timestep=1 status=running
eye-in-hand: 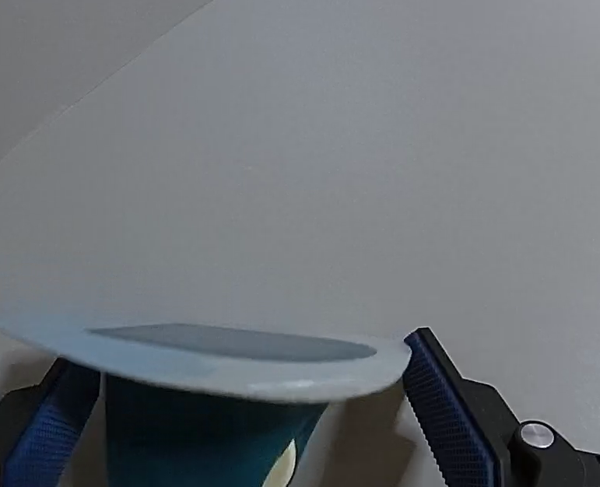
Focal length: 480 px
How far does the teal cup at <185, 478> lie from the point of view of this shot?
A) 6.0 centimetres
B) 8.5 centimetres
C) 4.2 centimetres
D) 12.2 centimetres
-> B
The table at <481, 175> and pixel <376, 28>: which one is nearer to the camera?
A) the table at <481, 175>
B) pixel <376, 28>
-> A
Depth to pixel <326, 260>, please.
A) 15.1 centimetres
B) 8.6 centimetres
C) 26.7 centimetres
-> A
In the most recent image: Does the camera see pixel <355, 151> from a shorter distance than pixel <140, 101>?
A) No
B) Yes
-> B
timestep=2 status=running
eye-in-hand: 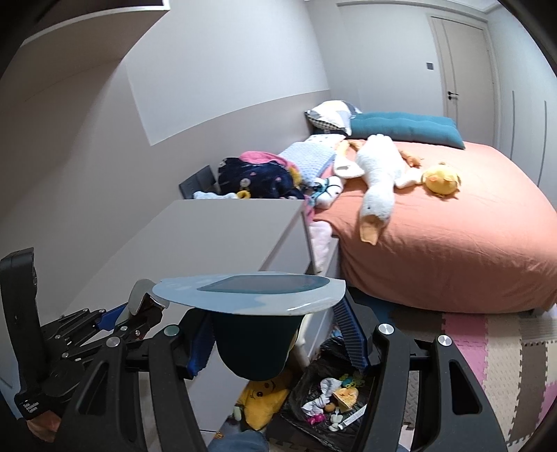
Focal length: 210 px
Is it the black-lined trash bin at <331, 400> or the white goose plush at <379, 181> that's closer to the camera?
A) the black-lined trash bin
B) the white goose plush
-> A
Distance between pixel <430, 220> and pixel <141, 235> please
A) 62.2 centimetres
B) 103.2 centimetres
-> B
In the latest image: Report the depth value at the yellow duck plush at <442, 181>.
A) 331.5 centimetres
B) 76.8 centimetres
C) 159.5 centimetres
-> B
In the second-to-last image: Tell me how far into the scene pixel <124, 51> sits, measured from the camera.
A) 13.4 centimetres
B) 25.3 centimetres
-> B
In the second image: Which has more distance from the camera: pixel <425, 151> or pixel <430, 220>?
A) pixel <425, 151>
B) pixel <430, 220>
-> A
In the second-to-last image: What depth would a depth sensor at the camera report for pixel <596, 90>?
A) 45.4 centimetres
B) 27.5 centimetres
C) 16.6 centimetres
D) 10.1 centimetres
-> C
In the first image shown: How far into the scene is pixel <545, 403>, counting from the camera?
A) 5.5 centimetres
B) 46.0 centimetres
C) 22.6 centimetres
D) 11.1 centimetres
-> D
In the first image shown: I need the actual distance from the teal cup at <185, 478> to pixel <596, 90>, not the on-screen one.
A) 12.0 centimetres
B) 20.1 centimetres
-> B
